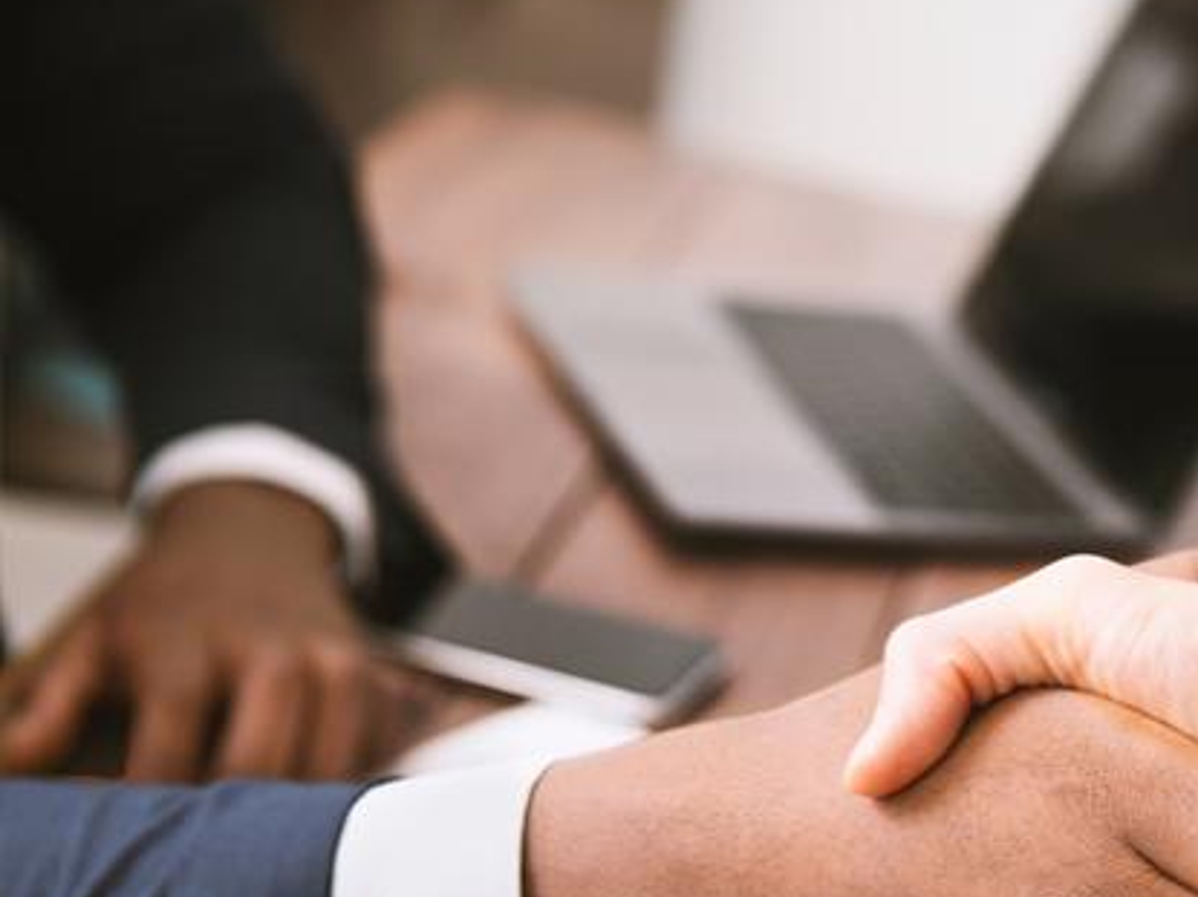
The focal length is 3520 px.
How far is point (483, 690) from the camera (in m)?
1.281
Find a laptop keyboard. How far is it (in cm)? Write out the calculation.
Pixel: (899, 413)
Edges: (728, 307), (1066, 517)
Span in the image = sqrt((1066 - 728)^2 + (517 - 307)^2) = 398 px
Real span: about 17.5 cm
Distance from the camera = focal length * real span / span in the image = 3520 * 17.5 / 398 = 154.8 cm
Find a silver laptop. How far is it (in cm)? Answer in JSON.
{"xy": [1034, 321], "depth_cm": 158.6}
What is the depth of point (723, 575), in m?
1.403
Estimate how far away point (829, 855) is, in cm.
103.4
